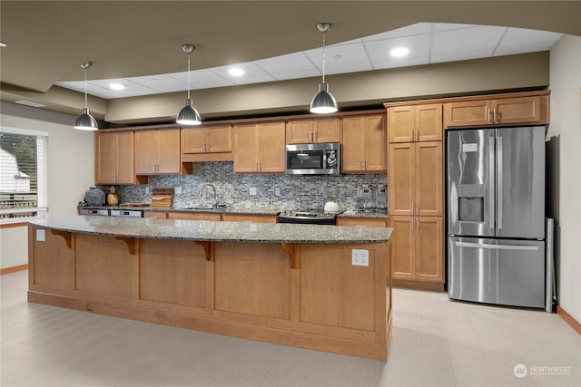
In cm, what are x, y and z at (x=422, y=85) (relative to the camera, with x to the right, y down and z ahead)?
(161, -132, 421)

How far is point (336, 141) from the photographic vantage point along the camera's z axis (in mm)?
4875

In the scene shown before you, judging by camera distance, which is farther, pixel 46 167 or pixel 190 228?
pixel 46 167

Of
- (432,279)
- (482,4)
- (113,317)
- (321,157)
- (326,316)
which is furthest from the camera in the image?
(321,157)

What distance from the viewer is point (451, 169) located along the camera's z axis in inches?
155

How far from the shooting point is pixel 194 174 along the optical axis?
6.12m

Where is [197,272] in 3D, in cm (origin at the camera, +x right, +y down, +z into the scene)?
(-81, 69, 300)

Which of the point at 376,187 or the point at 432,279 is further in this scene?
the point at 376,187

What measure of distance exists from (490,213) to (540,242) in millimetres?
537

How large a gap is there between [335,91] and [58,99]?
4055 millimetres

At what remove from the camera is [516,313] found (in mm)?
3531

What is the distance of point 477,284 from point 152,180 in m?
5.44

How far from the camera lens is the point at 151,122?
6211mm

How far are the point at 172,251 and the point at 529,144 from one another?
12.3 feet

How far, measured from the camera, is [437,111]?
13.7 ft

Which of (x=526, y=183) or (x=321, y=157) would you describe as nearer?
(x=526, y=183)

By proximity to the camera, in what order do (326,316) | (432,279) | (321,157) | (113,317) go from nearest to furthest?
1. (326,316)
2. (113,317)
3. (432,279)
4. (321,157)

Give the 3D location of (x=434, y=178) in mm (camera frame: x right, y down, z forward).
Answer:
(1738, -186, 4172)

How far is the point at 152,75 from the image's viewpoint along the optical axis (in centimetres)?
423

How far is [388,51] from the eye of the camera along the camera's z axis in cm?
377

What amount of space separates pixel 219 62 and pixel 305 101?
1.59m

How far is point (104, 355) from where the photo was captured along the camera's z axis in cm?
255

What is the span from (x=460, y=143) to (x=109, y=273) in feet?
12.9
